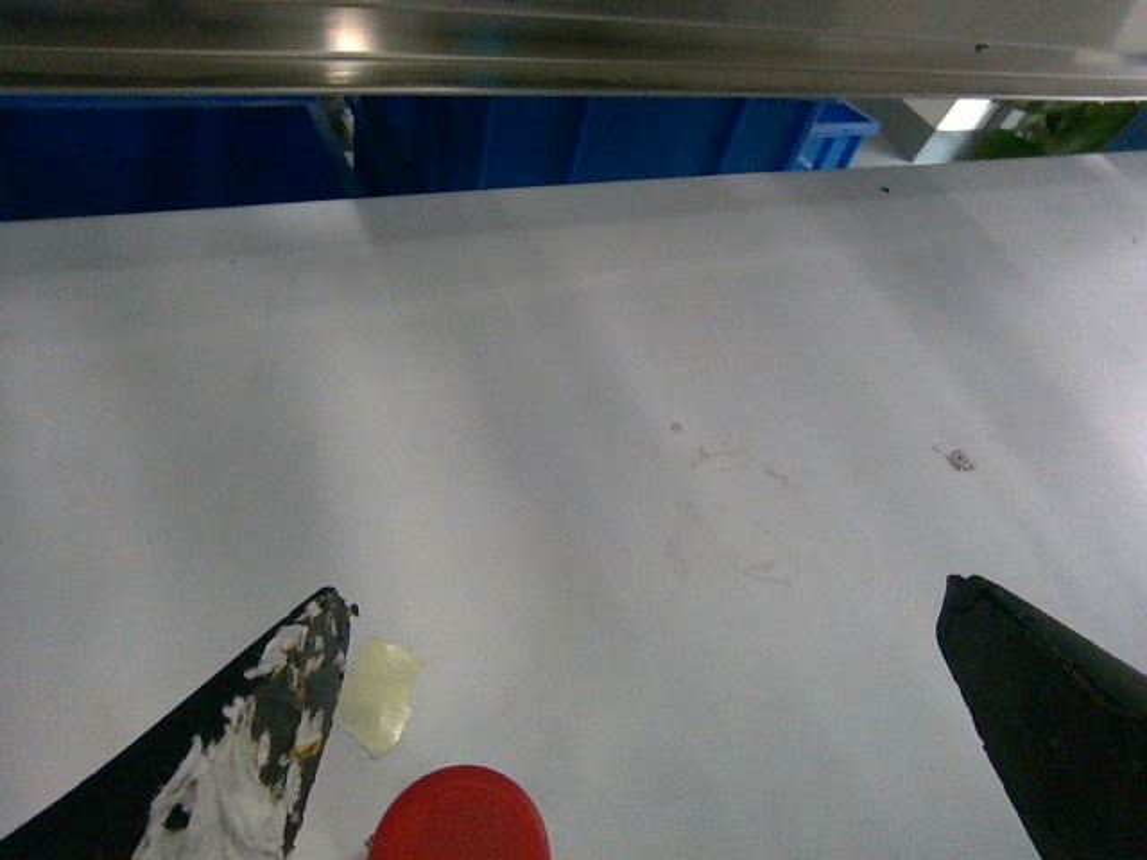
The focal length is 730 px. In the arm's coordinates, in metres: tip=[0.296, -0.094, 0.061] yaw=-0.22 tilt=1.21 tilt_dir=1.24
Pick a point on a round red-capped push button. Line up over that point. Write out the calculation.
Round red-capped push button: pixel (463, 814)
Where the gripper would land: (489, 827)
Error right in the image: about -0.015 m
Error up in the image: about -0.011 m
Image right, in the arm's axes = (cos(yaw), sin(yaw)) = (cos(-0.22), sin(-0.22)) = (0.976, -0.218)
Image up, in the arm's axes = (-sin(yaw), cos(yaw)) = (0.218, 0.976)
Move = error right * image right + error up * image up = -0.015 * (0.976, -0.218) + (-0.011) * (0.218, 0.976) = (-0.017, -0.007) m
Goal = tip + move = (0.296, -0.094) + (-0.017, -0.007) = (0.279, -0.101) m
Length of the move = sqrt((-0.017)^2 + (-0.007)^2) = 0.018 m
Lined up to begin with (within 0.02 m)? 0.018 < 0.02, so yes
